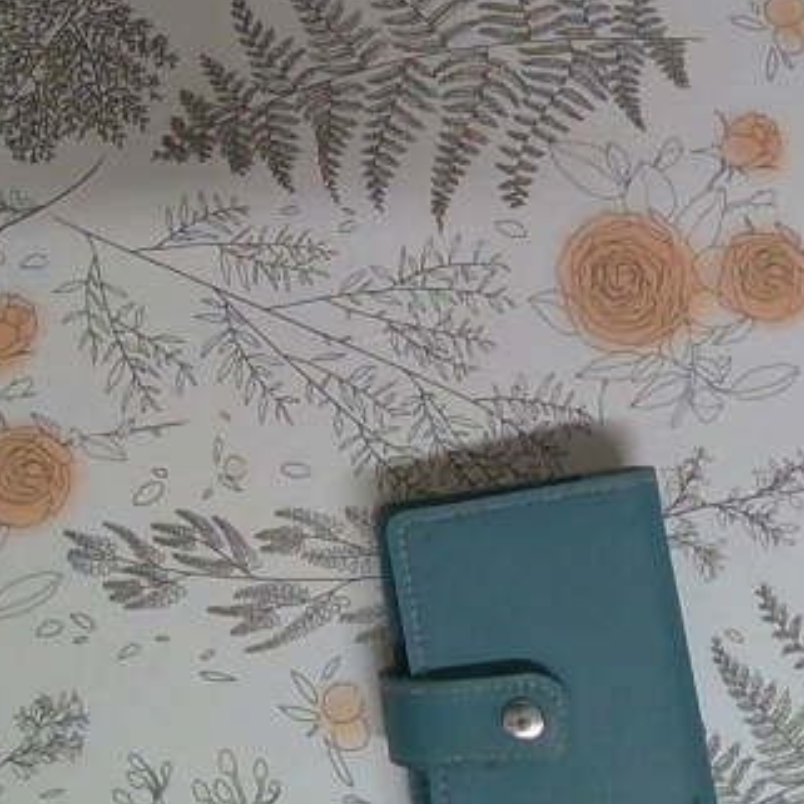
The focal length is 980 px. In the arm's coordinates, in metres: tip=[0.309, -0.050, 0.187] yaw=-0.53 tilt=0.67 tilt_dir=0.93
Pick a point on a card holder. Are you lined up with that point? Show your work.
Card holder: at (539, 702)
Where the gripper would land if it went straight down: (340, 528)
Gap right in the picture ≈ 0.047 m
Gap up in the picture ≈ -0.040 m
Picture right, in the arm's axes = (cos(yaw), sin(yaw)) = (cos(-0.53), sin(-0.53)) = (0.863, -0.506)
Picture up, in the arm's axes = (-sin(yaw), cos(yaw)) = (0.506, 0.863)
Move = gap right × picture right + gap up × picture up = 0.047 × (0.863, -0.506) + (-0.040) × (0.506, 0.863) = (0.020, -0.058) m
Target = tip + move = (0.309, -0.050) + (0.020, -0.058) = (0.329, -0.108) m
Distance to move = √(0.020² + (-0.058)²) = 0.061 m
Lined up (within 0.02 m)? 0.061 ≥ 0.02, so no
